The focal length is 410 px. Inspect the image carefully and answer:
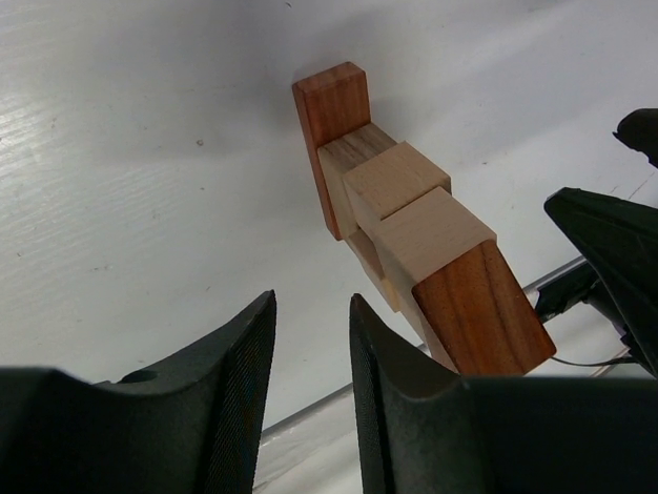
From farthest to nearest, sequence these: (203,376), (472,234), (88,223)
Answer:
(88,223)
(472,234)
(203,376)

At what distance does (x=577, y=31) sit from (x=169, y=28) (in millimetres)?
221

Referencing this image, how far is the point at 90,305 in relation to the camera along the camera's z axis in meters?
0.201

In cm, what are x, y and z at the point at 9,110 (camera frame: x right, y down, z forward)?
(-10.8, -4.6, 13.7)

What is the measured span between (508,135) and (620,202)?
154 millimetres

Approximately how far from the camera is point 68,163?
156mm

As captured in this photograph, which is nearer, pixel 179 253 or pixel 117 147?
pixel 117 147

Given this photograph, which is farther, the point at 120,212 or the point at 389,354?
the point at 120,212

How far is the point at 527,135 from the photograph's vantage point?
271 mm

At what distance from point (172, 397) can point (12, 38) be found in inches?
5.63

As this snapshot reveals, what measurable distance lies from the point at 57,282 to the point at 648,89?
1.308 ft

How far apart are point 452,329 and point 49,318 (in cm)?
18.6

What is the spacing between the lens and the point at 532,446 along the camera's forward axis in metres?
0.030

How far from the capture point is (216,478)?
0.066 meters

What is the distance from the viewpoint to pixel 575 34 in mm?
233

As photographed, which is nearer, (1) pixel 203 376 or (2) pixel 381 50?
(1) pixel 203 376

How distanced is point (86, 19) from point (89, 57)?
12 mm

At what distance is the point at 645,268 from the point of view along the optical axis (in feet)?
0.402

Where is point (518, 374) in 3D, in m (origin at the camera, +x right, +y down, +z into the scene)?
(0.058, 0.039, 0.124)

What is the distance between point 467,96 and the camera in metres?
0.226

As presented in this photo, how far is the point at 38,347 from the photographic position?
0.202m

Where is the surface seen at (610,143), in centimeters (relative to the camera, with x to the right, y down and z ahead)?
(22.3, -8.2, 32.4)

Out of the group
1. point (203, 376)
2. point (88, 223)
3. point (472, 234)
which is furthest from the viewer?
point (88, 223)
